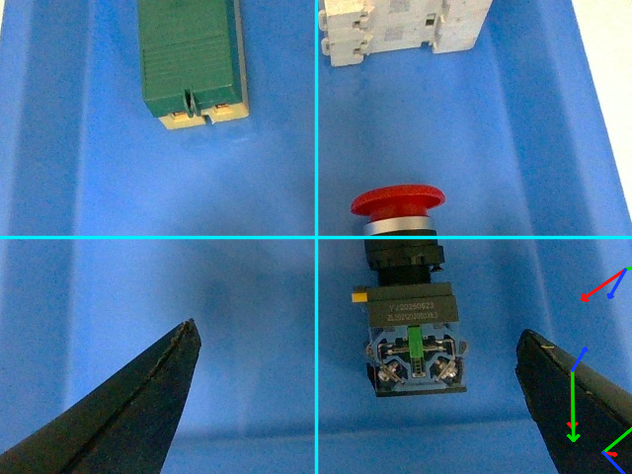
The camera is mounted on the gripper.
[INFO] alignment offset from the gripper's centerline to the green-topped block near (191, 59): 6.5 cm to the left and 5.2 cm up
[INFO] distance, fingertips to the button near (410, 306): 4.9 cm
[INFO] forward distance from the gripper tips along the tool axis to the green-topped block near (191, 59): 11.9 cm
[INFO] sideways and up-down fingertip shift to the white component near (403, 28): 3.3 cm to the right and 6.5 cm up
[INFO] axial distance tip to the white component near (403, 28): 13.4 cm
